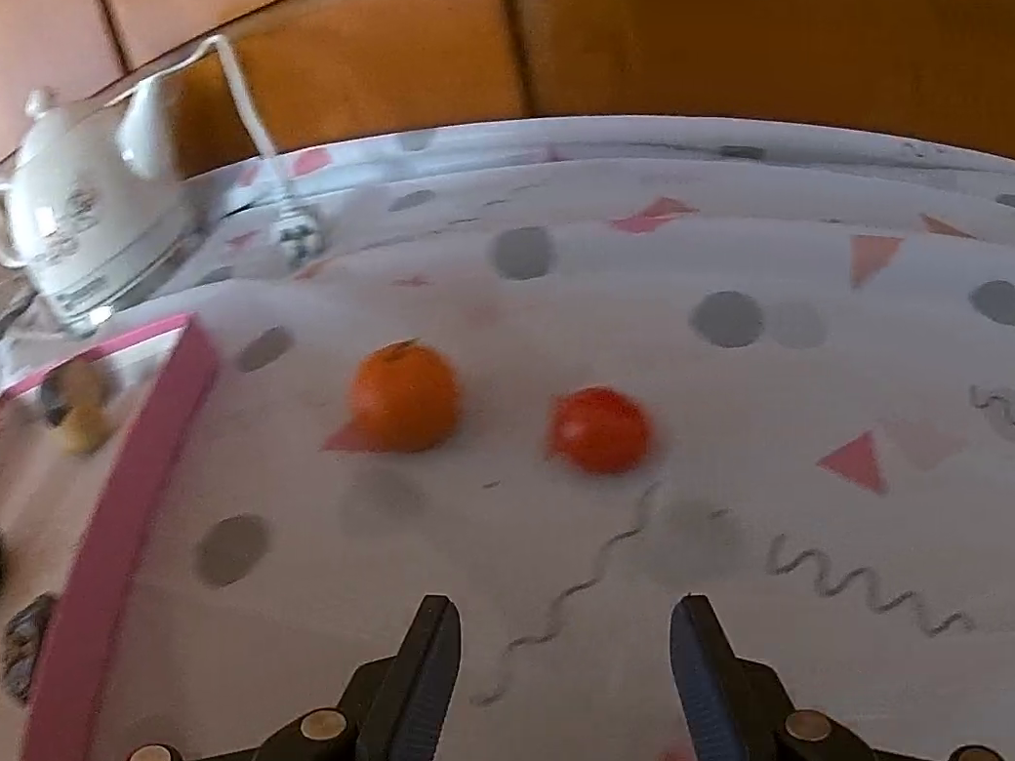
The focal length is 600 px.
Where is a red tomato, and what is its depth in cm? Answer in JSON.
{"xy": [601, 431], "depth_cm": 18.4}
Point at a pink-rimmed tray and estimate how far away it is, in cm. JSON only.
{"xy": [69, 515], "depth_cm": 20.6}
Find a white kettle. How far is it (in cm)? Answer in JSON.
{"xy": [91, 211], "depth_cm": 29.3}
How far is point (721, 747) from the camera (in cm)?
7.9
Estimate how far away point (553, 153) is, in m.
0.361
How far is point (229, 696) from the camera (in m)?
0.148
